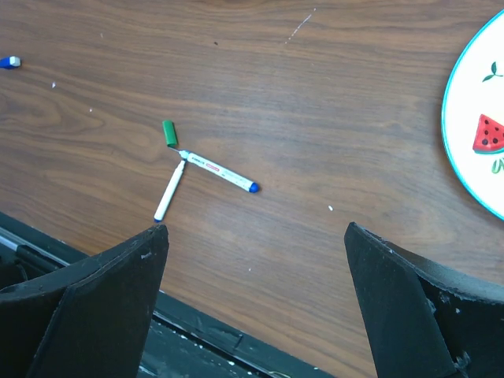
**Along the approach axis only, how far from the fingertips to the green cap seen at (168, 129), in millimeters? Leave out the unit.**
215

**With respect to the gripper, is the green cap seen at (168, 129) located on the left or on the right?**
left

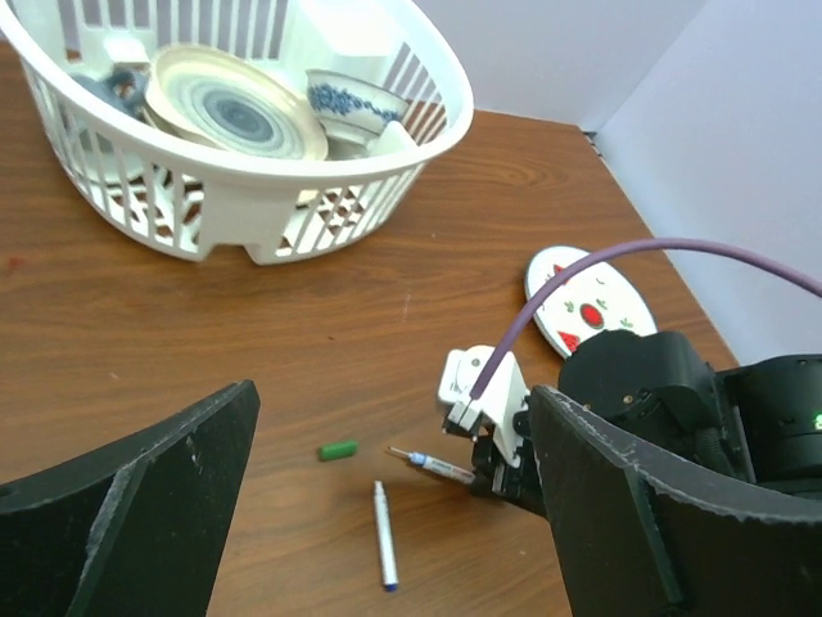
**Along the approach axis only, how far from the fingertips to the white pen seen at (380, 504), in millimeters? Leave out the unit.**
76

**With respect to the gripper, is the white pen seen at (380, 504) located on the left or on the right?**
left

